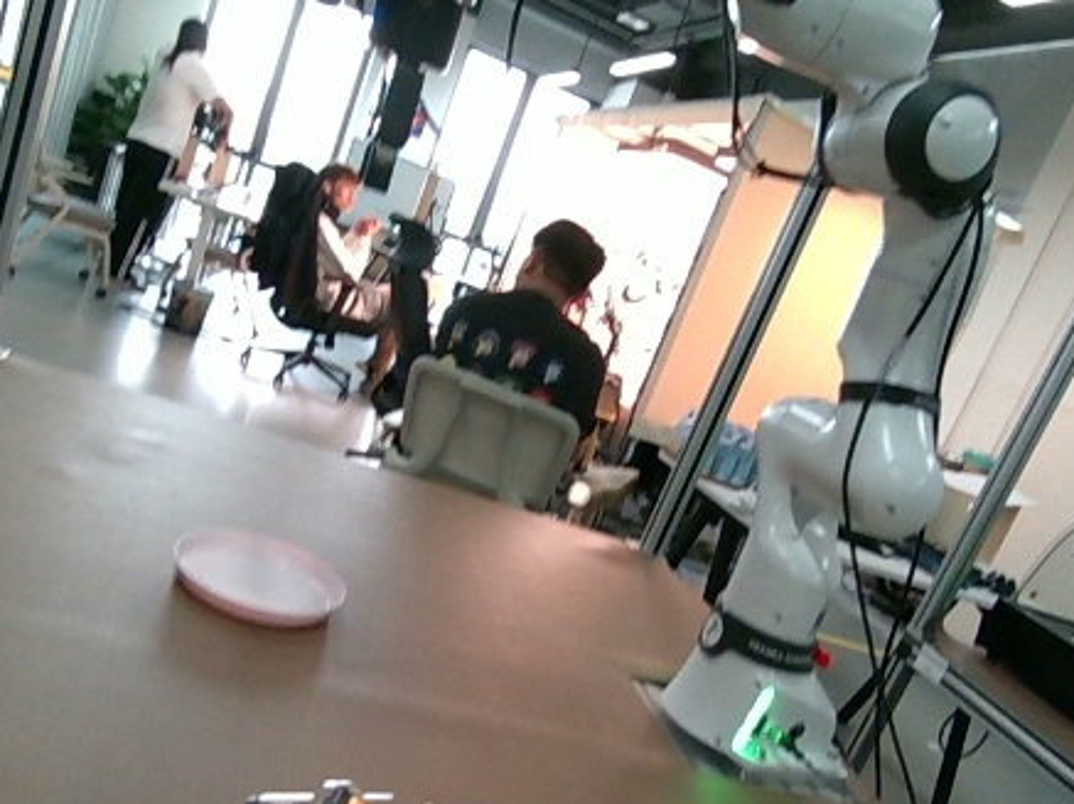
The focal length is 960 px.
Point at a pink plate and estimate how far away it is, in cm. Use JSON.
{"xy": [259, 579], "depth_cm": 99.8}
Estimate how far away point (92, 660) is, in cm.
77.4
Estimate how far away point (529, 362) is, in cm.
233.4
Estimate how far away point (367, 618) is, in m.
1.045
